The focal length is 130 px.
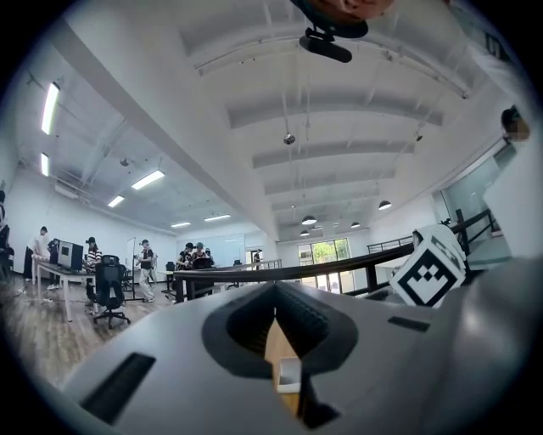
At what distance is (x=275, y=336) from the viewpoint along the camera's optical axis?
1.443ft

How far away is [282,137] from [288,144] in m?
1.121

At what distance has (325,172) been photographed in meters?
4.230

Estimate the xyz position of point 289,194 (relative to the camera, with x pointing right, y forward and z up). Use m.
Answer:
(0.768, 5.289, 0.985)

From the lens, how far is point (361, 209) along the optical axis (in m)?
6.356

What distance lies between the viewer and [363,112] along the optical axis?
1874 mm

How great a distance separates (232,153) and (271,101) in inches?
49.47

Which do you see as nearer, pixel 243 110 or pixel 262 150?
pixel 243 110

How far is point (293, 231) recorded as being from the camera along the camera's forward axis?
22.548ft

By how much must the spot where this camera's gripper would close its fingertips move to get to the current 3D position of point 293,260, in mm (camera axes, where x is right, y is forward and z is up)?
(1132, 6372, -2221)

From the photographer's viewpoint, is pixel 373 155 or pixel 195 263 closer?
pixel 195 263

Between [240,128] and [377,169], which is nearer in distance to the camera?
[240,128]

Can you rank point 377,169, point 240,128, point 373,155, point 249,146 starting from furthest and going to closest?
1. point 377,169
2. point 373,155
3. point 249,146
4. point 240,128

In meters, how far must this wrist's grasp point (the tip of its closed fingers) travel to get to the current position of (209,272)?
1.045

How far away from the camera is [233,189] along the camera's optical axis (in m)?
2.235

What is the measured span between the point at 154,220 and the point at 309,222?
6.781 metres

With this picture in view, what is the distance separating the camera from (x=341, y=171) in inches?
165.25

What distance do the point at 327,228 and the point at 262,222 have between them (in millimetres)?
3941

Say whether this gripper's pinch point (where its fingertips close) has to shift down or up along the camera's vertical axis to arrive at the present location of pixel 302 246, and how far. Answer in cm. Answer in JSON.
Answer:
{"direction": "down", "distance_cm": 148.3}

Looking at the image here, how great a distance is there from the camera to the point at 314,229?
673.0cm

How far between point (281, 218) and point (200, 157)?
5.677m

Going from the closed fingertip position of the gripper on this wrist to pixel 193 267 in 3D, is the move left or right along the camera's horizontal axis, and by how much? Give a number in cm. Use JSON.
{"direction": "left", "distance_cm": 105.9}

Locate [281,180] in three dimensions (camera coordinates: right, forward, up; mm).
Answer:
(362, 4630, 1377)

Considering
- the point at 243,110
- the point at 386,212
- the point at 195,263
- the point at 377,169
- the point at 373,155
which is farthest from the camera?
the point at 386,212

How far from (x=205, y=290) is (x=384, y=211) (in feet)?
25.115

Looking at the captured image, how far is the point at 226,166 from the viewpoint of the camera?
2016mm

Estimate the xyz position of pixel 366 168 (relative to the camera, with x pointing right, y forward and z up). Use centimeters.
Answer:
(365.4, 404.0, 187.2)
